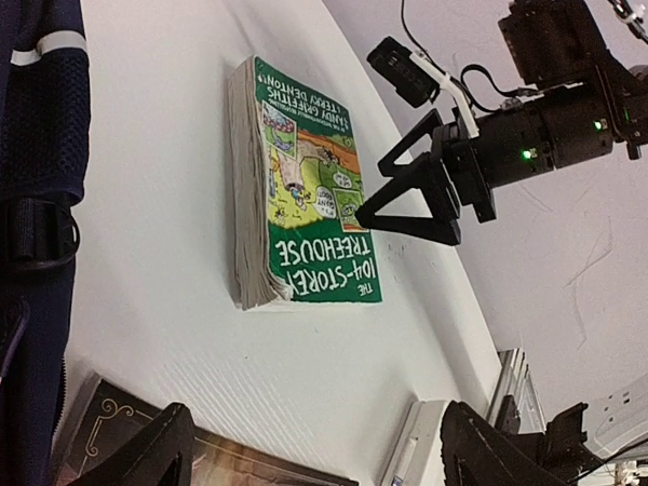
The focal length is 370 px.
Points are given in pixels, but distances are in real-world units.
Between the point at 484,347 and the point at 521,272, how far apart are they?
0.410 ft

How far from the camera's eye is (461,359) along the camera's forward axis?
0.44 metres

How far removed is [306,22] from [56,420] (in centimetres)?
47.3

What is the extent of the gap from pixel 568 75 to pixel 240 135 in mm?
240

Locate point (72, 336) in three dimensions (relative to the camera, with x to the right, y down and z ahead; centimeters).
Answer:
(-13.0, 4.9, 15.6)

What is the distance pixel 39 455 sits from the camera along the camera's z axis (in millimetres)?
94

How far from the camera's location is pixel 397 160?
35.3 centimetres

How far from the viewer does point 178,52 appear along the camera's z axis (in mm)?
256

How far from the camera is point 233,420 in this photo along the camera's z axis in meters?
0.21

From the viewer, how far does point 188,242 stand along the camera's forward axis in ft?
0.73

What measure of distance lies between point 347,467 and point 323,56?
0.43m

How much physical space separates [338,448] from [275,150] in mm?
233

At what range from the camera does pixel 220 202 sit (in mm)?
250

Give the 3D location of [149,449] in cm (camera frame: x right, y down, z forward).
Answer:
(-3.8, 4.5, 6.6)

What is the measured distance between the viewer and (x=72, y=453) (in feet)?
0.43

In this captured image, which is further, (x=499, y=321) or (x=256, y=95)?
(x=499, y=321)

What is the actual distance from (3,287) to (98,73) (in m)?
0.17

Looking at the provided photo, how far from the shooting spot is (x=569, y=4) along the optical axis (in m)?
0.18

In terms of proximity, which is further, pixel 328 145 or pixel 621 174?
pixel 621 174

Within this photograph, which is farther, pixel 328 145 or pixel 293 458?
pixel 328 145

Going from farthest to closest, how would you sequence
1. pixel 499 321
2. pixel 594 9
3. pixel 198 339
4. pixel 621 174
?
pixel 499 321 > pixel 621 174 > pixel 594 9 > pixel 198 339

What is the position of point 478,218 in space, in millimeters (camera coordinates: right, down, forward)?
(111, -17, 248)

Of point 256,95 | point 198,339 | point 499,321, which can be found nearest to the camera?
point 198,339
